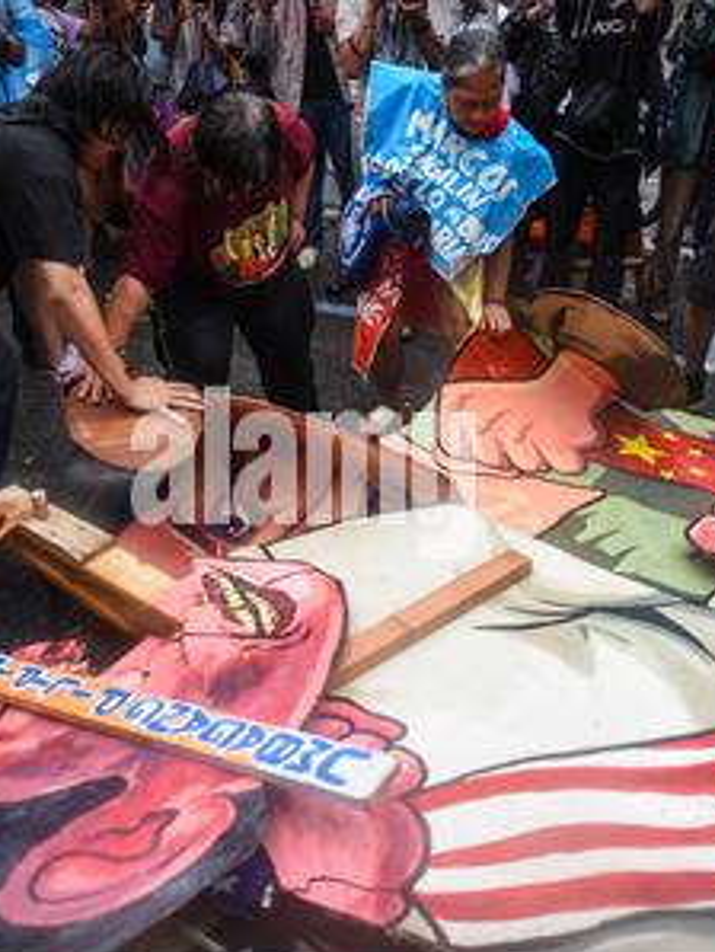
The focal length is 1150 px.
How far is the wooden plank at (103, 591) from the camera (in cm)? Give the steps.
Edges: (6, 541), (173, 634)
True size ≈ 43.2 cm
Size in pixels = √((173 − 6)² + (634 − 541)²) = 191 px
Distance = focal length × true size ÷ size in pixels = 1150 × 43.2 ÷ 191 = 260.1 cm
